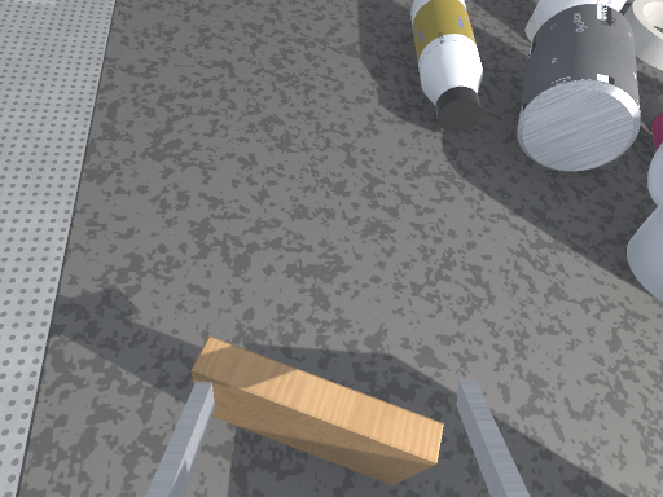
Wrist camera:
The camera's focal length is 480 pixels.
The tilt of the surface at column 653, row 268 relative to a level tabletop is 82°.
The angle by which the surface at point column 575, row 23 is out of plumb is 56°.
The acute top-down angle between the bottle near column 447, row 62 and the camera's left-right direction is 90°.
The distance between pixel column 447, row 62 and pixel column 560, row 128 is 9cm.
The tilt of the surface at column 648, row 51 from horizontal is 90°.
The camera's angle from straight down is 35°.
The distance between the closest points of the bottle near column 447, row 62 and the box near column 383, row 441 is 22cm.
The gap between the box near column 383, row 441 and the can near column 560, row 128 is 23cm.
